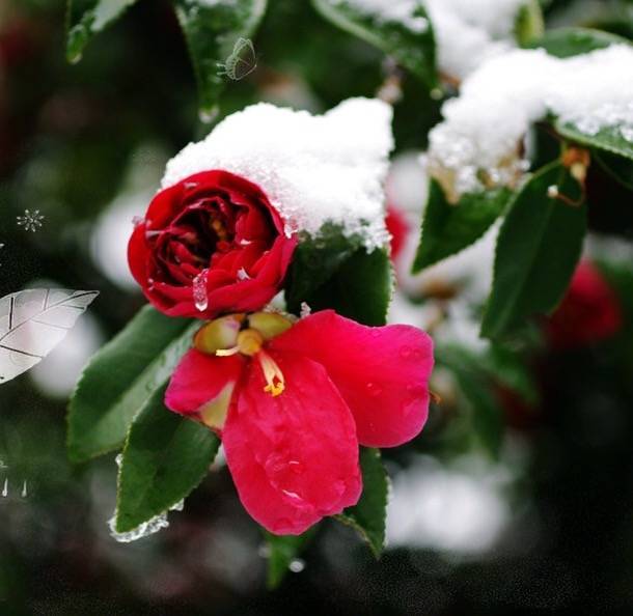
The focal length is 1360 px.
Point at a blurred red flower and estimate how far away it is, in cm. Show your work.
Pixel: (584, 311)
Edge pixels: (565, 347), (603, 277)
Size in the image = sqrt((603 - 565)^2 + (347 - 277)^2) = 80 px
True size ≈ 3.4 cm
Depth = focal length * true size / size in the image = 1360 * 3.4 / 80 = 57.8 cm
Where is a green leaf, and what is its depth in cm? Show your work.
Pixel: (535, 251)
Edge pixels: (498, 336), (565, 168)
Size in the image = sqrt((565 - 498)^2 + (336 - 168)^2) = 181 px
True size ≈ 5.6 cm
Depth = focal length * true size / size in the image = 1360 * 5.6 / 181 = 42.1 cm
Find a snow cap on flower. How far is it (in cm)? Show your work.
Pixel: (305, 163)
Edge pixels: (189, 144), (384, 175)
Size in the image = sqrt((384 - 189)^2 + (175 - 144)^2) = 197 px
True size ≈ 5.4 cm
Depth = focal length * true size / size in the image = 1360 * 5.4 / 197 = 37.3 cm
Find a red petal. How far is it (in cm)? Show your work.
Pixel: (293, 447)
Edge pixels: (280, 354), (303, 530)
Size in the image = sqrt((303 - 280)^2 + (530 - 354)^2) = 177 px
True size ≈ 4.4 cm
Depth = focal length * true size / size in the image = 1360 * 4.4 / 177 = 33.8 cm
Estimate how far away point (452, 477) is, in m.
0.699
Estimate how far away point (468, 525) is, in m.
0.697
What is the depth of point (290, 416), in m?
0.341
